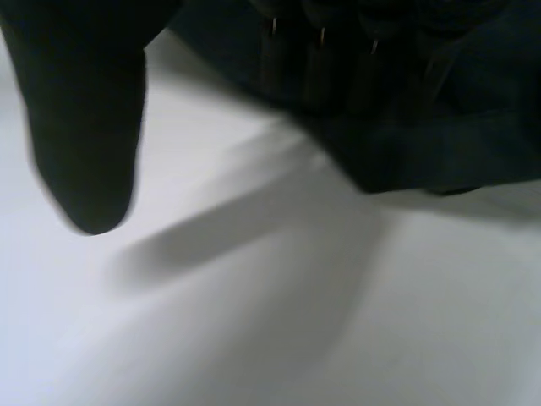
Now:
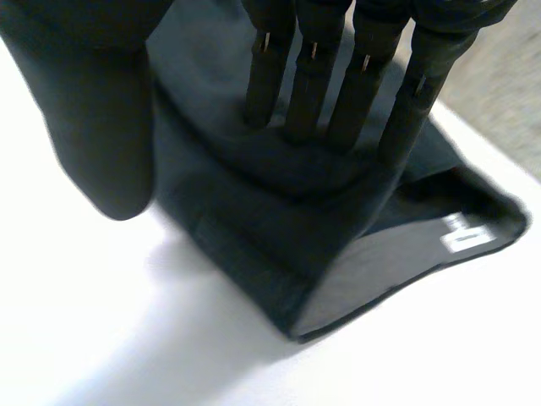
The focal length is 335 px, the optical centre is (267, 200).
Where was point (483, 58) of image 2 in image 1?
out of view
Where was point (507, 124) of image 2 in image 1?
out of view
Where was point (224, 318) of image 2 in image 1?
[383, 227]
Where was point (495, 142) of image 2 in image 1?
out of view
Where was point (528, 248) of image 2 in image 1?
out of view
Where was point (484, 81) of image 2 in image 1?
out of view
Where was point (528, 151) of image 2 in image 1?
out of view
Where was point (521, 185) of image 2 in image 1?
out of view
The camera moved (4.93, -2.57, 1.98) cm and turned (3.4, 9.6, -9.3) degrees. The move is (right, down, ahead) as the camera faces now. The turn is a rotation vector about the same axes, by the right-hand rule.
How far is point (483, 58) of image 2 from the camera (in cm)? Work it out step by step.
Same point in image 1: out of view, so can't triangulate
Estimated depth ≈ 54.8 cm
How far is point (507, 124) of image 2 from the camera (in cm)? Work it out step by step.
Same point in image 1: out of view, so can't triangulate
Estimated depth ≈ 54.6 cm
